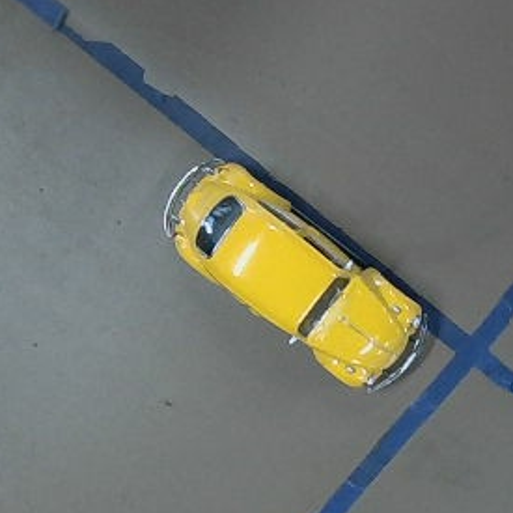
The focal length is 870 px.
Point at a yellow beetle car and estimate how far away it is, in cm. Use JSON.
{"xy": [235, 232], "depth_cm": 35.3}
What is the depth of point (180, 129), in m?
0.38
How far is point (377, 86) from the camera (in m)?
0.38
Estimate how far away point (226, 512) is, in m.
0.42
